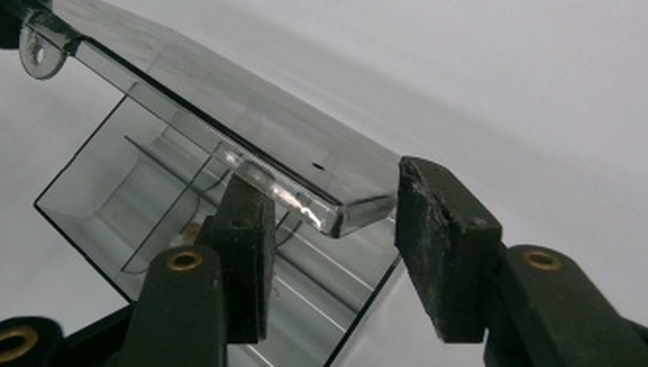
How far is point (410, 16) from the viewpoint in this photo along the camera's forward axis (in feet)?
0.908

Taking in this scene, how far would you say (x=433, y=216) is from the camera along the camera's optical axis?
0.085 meters

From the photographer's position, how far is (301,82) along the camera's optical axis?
274 mm

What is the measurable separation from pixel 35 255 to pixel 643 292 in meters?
0.342

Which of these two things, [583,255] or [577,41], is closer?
[583,255]

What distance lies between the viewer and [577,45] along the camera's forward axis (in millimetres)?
249

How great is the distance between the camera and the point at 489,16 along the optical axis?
0.872 feet

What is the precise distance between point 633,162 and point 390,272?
0.135 meters

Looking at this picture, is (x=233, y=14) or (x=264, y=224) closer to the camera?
(x=264, y=224)

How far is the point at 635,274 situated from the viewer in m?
0.203

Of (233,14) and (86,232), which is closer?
(86,232)

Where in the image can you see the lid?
(214, 113)

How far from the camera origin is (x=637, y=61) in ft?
0.782

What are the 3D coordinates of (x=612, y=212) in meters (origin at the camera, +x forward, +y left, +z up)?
(0.214, -0.142, -0.014)

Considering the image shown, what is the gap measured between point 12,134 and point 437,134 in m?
0.311

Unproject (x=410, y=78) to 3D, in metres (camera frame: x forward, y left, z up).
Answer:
(0.260, -0.053, 0.065)

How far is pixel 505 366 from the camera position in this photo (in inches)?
2.76

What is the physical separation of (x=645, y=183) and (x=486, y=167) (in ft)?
0.243
